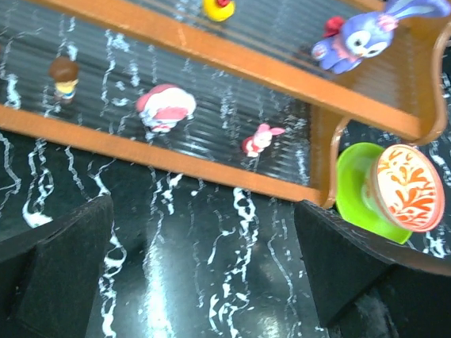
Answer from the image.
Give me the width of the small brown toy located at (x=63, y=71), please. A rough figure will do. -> approx. 2 centimetres
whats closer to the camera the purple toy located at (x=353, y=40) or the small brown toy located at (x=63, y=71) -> the purple toy
